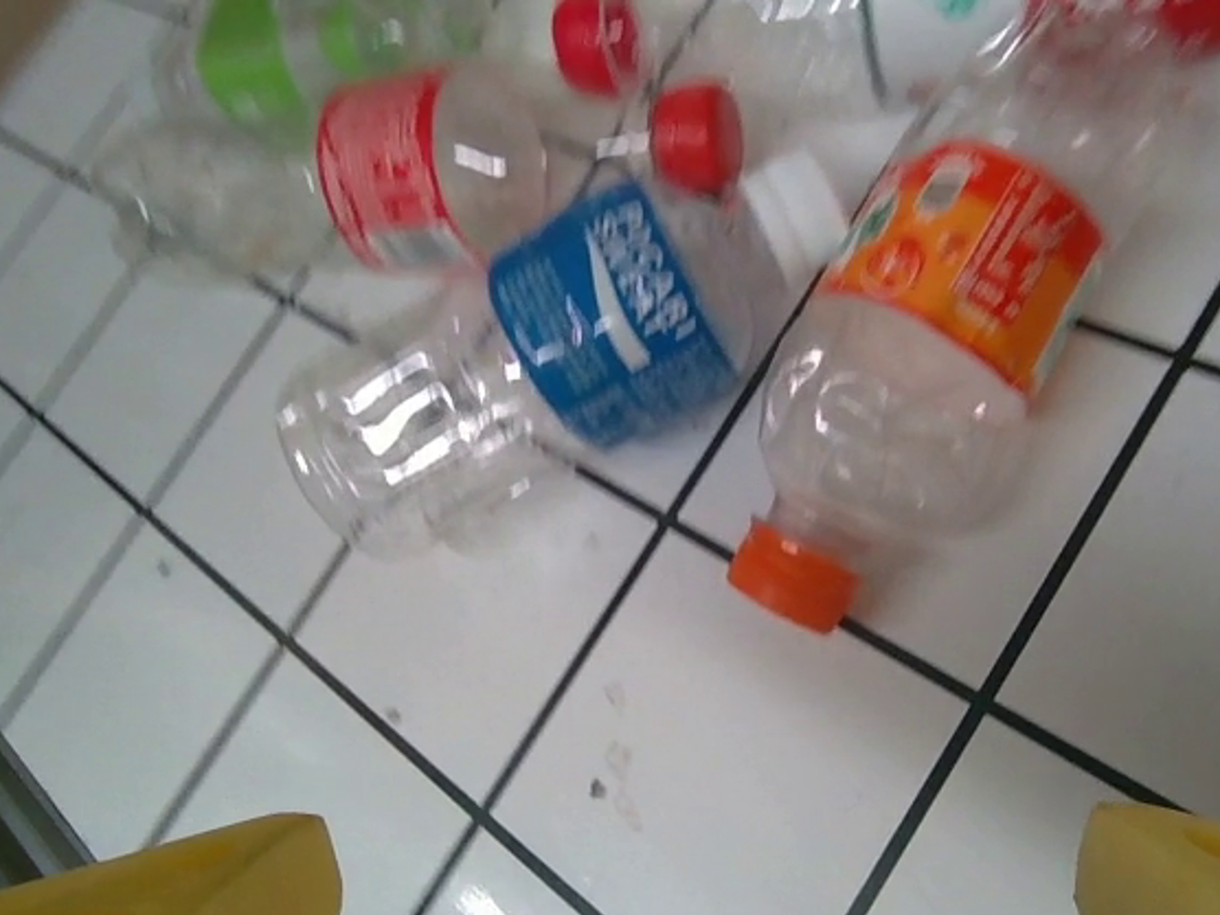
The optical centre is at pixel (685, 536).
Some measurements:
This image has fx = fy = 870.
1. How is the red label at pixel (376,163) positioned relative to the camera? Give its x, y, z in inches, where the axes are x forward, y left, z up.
(10.1, 3.6, 4.4)
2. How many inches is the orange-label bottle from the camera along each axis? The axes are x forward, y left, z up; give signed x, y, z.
(7.3, -2.4, 2.5)
